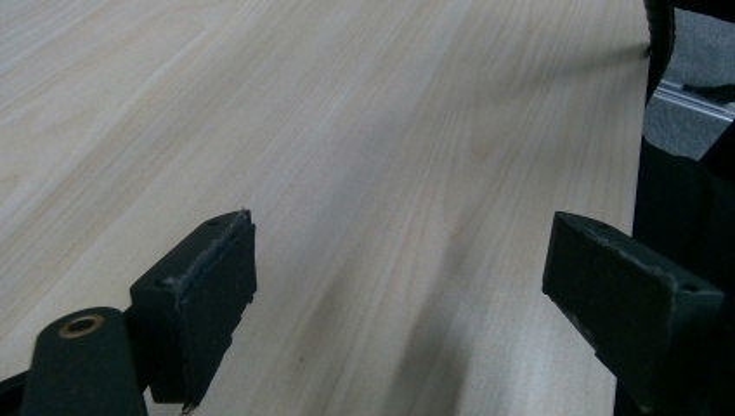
Depth of pixel (538,292) from the viewer?
A. 0.047 m
B. 0.081 m
C. 0.141 m
Answer:
C
In this picture, how far from the camera is pixel (217,316)?
A. 0.207 m
B. 0.075 m
C. 0.125 m
Answer:
B
Pixel (160,215) vs pixel (219,120): is the first one nearer the camera?
A. Yes
B. No
Answer:
A
Report the depth value at pixel (505,177).
A. 0.166 m
B. 0.076 m
C. 0.361 m
D. 0.790 m
Answer:
A
Range to pixel (510,222)?
A. 0.277 m
B. 0.155 m
C. 0.087 m
D. 0.048 m
Answer:
B
Is distance camera to pixel (363,188) smaller than 0.08 m?
A. No
B. Yes
Answer:
A
